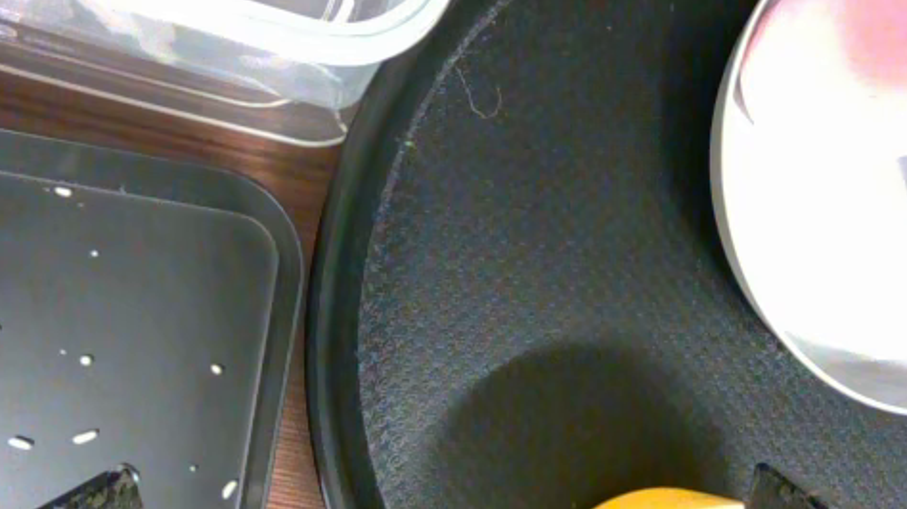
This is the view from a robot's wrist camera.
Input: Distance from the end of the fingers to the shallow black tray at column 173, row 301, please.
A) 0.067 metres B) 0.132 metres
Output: B
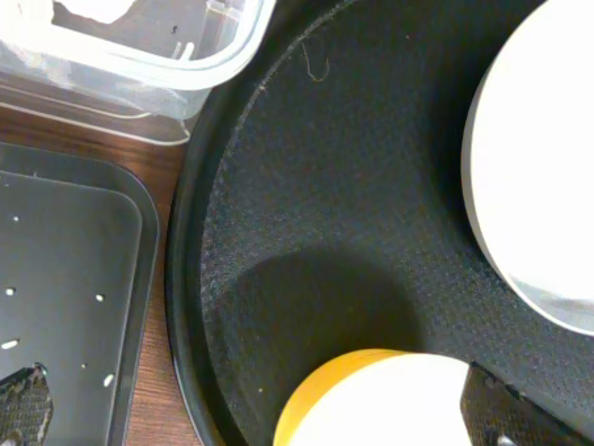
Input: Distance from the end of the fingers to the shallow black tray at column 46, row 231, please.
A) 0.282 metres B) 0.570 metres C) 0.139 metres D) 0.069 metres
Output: C
